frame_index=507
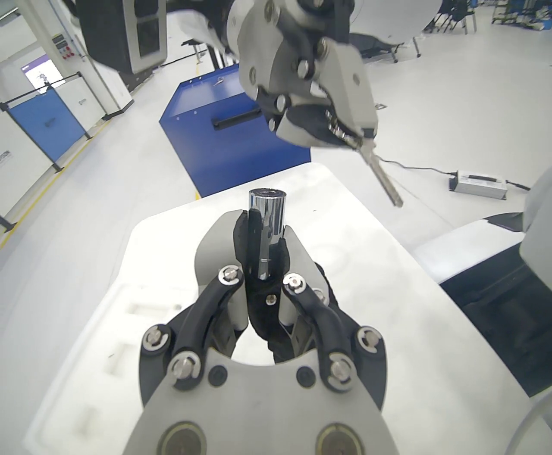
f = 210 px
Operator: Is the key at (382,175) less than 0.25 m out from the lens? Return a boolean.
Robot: true
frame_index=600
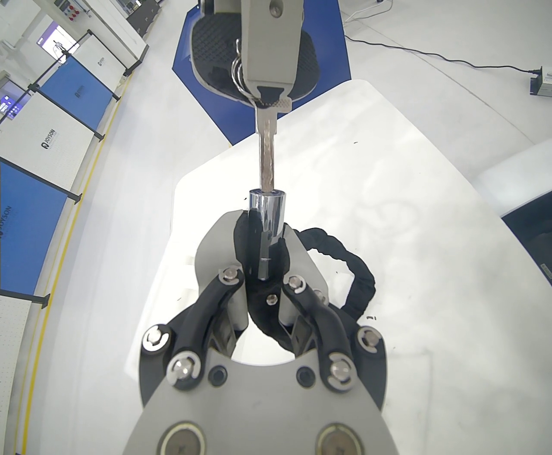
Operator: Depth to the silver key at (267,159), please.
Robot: 0.100 m
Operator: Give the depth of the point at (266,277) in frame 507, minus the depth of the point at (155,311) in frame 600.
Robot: -0.313 m
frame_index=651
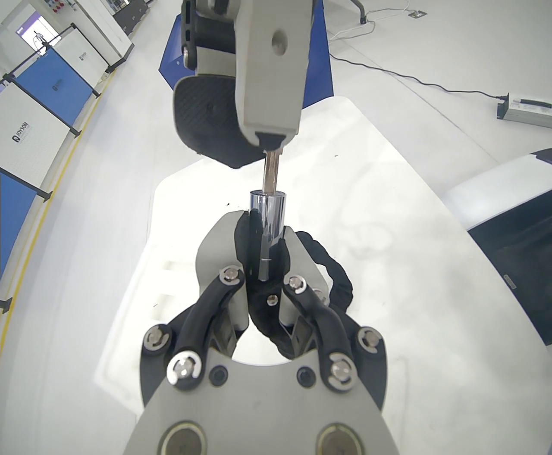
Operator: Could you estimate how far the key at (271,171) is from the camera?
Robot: 0.103 m
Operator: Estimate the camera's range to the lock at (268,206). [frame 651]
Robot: 0.107 m
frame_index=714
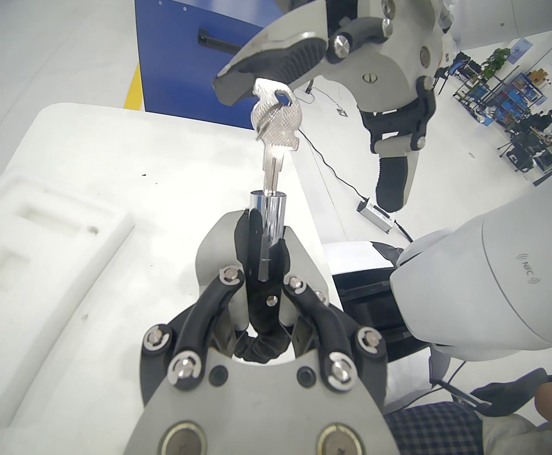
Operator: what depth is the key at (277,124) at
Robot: 0.096 m
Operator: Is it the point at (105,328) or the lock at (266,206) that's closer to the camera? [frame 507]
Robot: the lock at (266,206)
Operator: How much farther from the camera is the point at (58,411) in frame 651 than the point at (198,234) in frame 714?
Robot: 0.731 m
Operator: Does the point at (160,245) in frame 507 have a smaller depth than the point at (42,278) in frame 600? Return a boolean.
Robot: true
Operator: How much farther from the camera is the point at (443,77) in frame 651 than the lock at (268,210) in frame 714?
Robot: 1.106 m
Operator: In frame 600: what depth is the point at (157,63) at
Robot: 3.841 m
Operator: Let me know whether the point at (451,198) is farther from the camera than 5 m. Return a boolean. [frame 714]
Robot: false
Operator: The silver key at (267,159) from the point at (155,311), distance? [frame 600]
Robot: 0.444 m
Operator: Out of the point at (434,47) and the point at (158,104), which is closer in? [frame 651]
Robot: the point at (434,47)
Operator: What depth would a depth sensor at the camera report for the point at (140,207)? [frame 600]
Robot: 1.910 m
